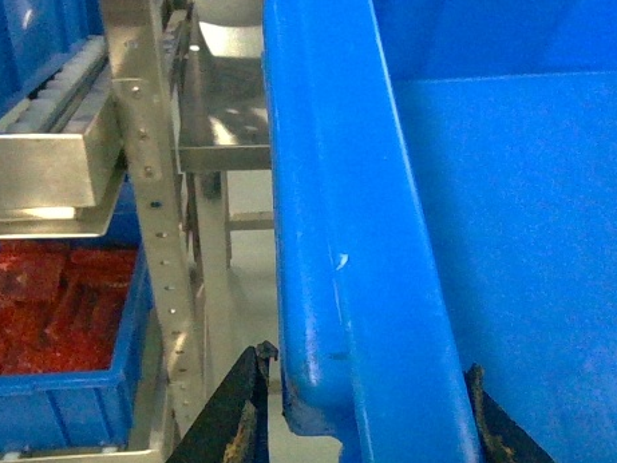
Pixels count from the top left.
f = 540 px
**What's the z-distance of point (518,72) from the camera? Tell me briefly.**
Relative to the camera, point (518,72) sits at a depth of 31.6 centimetres.

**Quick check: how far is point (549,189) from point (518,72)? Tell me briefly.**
The actual distance between point (549,189) and point (518,72) is close to 7.7 centimetres.

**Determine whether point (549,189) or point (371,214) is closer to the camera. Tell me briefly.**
Of point (371,214) and point (549,189), the one nearer the lens is point (371,214).

